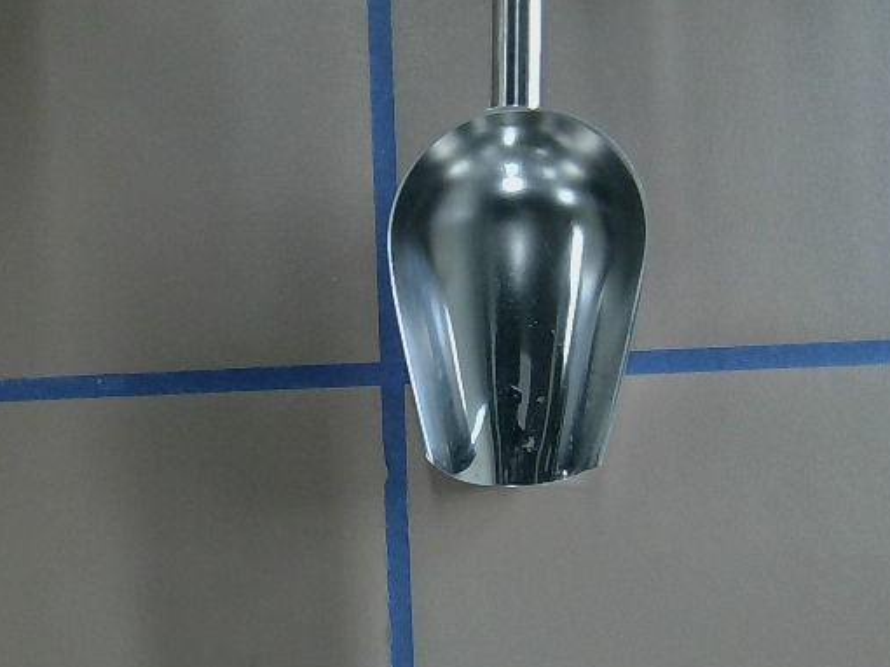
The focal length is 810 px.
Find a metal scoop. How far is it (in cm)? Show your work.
Position in the image: (515, 299)
Edge pixels: (390, 226), (646, 226)
Size in the image = 646 − 390 = 256 px
Real size ≈ 9.5 cm
Distance = focal length × real size ÷ size in the image = 810 × 9.5 ÷ 256 = 30.1 cm
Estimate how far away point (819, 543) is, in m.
0.335
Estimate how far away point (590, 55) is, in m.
0.341
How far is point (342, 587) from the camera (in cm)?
34.3
